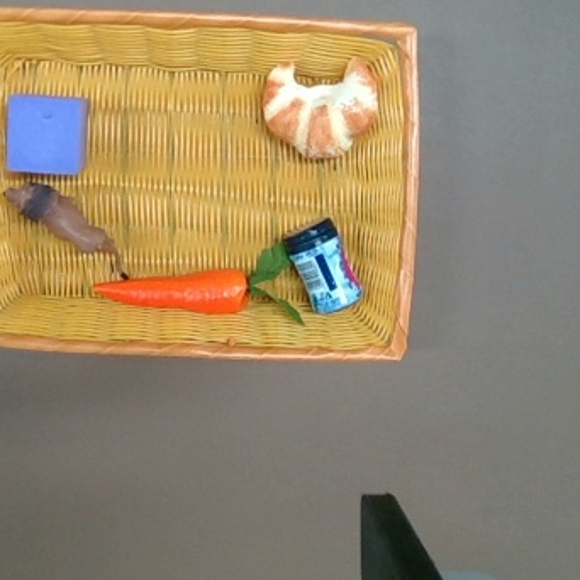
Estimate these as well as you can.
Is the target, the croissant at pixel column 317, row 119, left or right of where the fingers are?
right
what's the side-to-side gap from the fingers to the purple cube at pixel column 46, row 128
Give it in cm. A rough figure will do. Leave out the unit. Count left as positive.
+12
